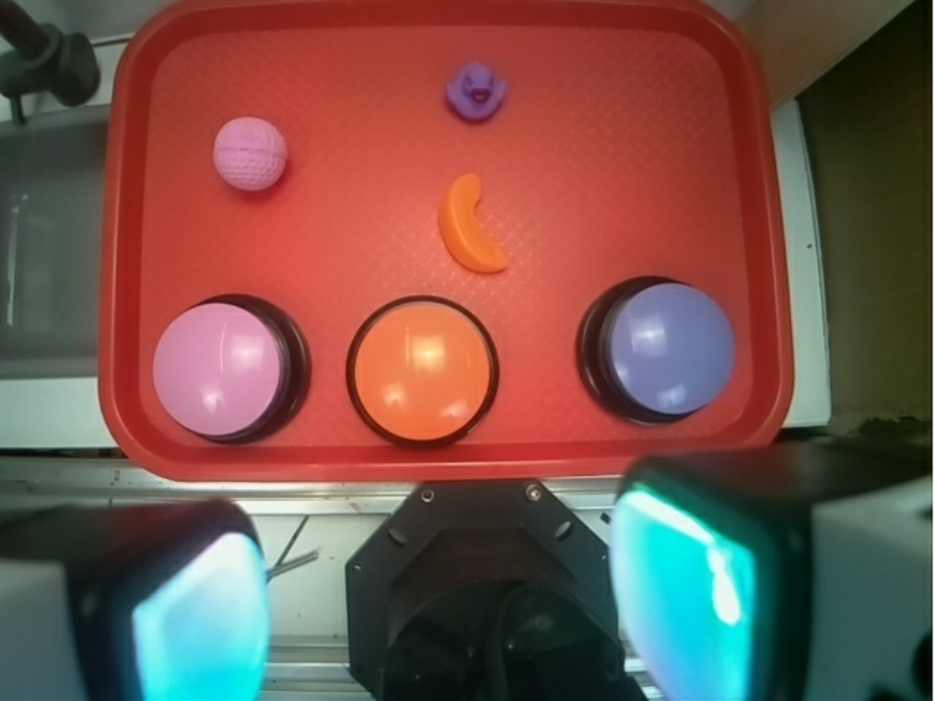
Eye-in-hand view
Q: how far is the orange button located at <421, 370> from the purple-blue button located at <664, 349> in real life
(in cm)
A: roughly 13 cm
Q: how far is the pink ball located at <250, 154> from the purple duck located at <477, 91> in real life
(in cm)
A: roughly 13 cm
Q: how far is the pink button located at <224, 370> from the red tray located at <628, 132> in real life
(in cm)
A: roughly 28 cm
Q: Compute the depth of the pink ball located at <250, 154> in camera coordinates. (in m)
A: 0.26 m from the camera.
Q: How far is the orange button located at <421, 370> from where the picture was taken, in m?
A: Approximately 0.25 m.
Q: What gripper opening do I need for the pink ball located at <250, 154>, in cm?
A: That'd be about 4 cm.
